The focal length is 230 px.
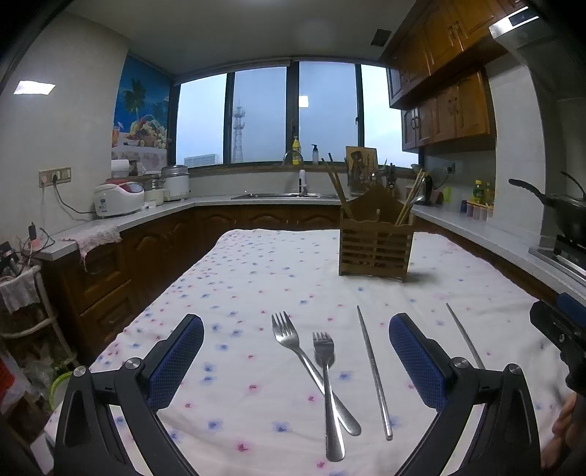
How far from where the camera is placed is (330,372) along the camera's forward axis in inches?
8.46

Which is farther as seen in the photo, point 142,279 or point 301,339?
point 142,279

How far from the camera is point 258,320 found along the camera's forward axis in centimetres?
30.8

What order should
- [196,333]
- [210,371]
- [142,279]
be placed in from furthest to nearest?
[142,279] → [210,371] → [196,333]

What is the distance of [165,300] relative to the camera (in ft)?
1.120

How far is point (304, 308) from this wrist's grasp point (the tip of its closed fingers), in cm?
21.7

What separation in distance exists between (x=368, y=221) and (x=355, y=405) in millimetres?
326

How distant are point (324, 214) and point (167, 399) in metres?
1.455

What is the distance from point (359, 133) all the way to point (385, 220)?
1882 mm

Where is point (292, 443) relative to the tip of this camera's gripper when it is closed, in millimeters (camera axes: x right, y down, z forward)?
(-3, 123, 3)

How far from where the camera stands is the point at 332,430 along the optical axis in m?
0.146

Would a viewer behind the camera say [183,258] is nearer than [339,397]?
No

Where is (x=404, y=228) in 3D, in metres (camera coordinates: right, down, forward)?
(0.207, -0.041, 0.396)

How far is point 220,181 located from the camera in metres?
1.993

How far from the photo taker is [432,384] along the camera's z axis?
0.198 feet

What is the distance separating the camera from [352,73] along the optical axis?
68.53 inches

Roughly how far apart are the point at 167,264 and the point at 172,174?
85.8 centimetres

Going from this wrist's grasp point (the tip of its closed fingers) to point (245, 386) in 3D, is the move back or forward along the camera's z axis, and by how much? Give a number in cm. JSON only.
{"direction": "forward", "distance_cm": 6.4}

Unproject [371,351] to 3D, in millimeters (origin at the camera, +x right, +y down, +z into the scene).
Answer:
(91, 123, 244)

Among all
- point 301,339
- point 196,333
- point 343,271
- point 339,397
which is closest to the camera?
point 196,333

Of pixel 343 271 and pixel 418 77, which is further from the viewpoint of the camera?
pixel 418 77

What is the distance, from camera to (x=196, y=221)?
5.004 ft

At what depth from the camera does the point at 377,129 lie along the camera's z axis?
1.911 meters

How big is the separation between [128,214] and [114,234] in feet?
1.372

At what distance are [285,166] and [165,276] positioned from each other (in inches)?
52.74

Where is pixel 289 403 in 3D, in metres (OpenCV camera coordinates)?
(-0.006, 0.144, 0.176)

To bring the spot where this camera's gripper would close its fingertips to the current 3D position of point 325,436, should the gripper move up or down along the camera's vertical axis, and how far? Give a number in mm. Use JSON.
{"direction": "down", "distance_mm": 121}
